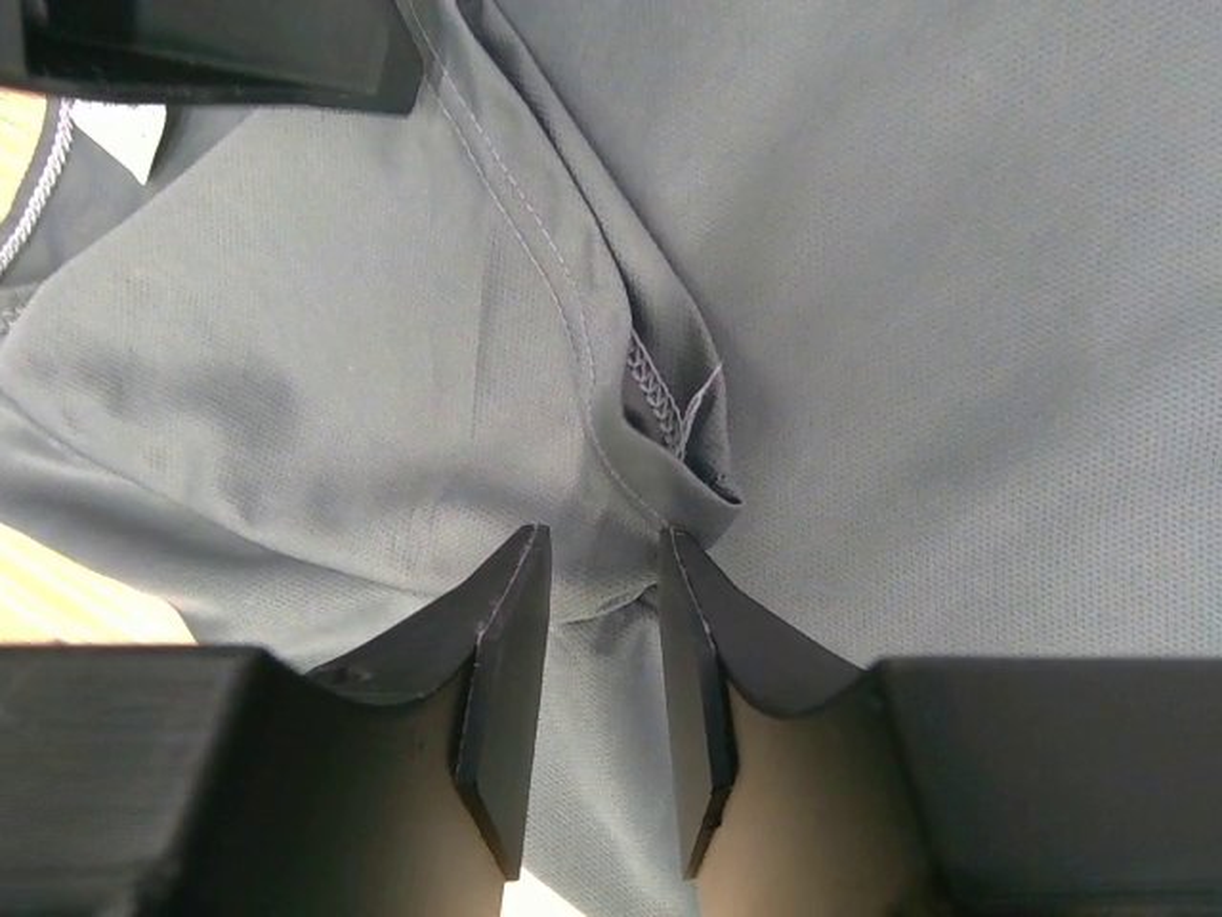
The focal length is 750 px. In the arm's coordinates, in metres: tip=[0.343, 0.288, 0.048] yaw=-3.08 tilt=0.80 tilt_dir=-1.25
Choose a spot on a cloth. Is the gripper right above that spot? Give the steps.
Cloth: pixel (930, 220)
Going straight down, the gripper lands at: (624, 528)
Error right in the picture ≈ 0.062 m
Error up in the picture ≈ 0.066 m
Picture right, in the arm's axes = (cos(yaw), sin(yaw)) = (cos(-3.08), sin(-3.08)) = (-0.998, -0.062)
Picture up, in the arm's axes = (-sin(yaw), cos(yaw)) = (0.062, -0.998)
Move = error right × picture right + error up × picture up = 0.062 × (-0.998, -0.062) + 0.066 × (0.062, -0.998) = (-0.058, -0.070) m
New position = tip + move = (0.343, 0.288) + (-0.058, -0.070) = (0.285, 0.218) m
Length of the move = √((-0.058)² + (-0.070)²) = 0.091 m
Lined up (within 0.02 m)? 0.091 ≥ 0.02, so no
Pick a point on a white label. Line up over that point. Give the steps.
White label: pixel (128, 132)
Going straight down, the gripper lands at: (624, 528)
Error right in the picture ≈ -0.133 m
Error up in the picture ≈ 0.096 m
Picture right, in the arm's axes = (cos(yaw), sin(yaw)) = (cos(-3.08), sin(-3.08)) = (-0.998, -0.062)
Picture up, in the arm's axes = (-sin(yaw), cos(yaw)) = (0.062, -0.998)
Move = error right × picture right + error up × picture up = -0.133 × (-0.998, -0.062) + 0.096 × (0.062, -0.998) = (0.139, -0.088) m
New position = tip + move = (0.343, 0.288) + (0.139, -0.088) = (0.482, 0.200) m
Length of the move = √(0.139² + (-0.088)²) = 0.165 m
Already lined up (within 0.02 m)? 0.165 ≥ 0.02, so no
